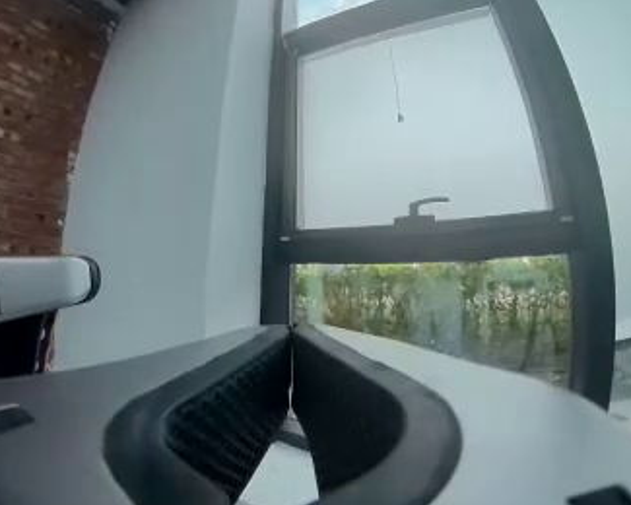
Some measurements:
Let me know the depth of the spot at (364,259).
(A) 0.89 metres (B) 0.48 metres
A
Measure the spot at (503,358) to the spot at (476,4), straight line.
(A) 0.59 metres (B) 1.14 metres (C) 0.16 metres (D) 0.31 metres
B
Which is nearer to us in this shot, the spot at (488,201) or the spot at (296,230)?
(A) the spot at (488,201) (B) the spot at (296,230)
A
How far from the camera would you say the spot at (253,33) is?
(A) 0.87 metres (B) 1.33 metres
A
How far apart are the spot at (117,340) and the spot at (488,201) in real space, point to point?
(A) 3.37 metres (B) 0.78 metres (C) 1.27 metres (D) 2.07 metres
C
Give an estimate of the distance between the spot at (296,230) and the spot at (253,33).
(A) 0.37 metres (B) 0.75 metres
B
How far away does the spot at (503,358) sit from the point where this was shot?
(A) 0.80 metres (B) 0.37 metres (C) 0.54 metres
A
